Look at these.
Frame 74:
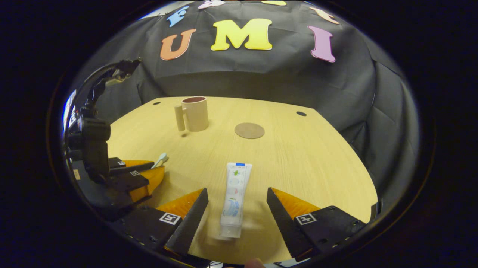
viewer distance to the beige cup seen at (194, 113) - 32.2 cm
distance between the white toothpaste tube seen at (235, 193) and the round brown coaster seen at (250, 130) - 23.6 cm
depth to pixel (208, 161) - 26.1 cm
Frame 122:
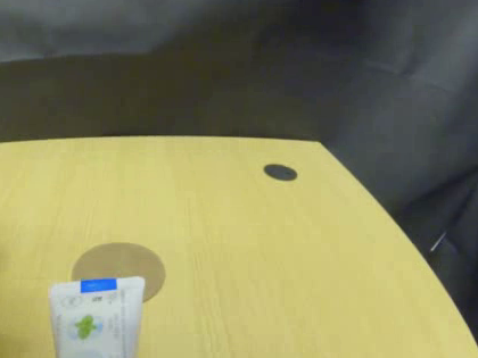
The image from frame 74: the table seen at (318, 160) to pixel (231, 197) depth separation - 8.5 cm
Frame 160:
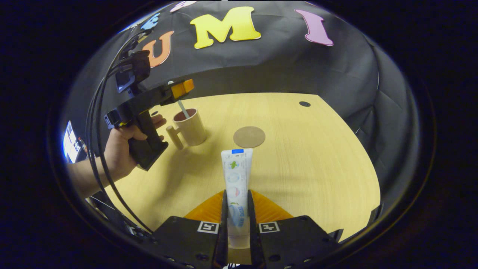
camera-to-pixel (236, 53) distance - 43.2 cm
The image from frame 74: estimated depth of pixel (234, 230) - 12.8 cm
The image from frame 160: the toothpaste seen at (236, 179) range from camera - 13.3 cm
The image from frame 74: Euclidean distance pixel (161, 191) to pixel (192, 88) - 72.2 cm
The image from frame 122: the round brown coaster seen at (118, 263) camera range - 34.9 cm
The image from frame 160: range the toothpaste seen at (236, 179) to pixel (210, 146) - 22.6 cm
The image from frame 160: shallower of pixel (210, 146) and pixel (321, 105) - Pixel (210, 146)
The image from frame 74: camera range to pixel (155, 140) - 32.3 cm
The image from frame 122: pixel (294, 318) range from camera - 32.3 cm
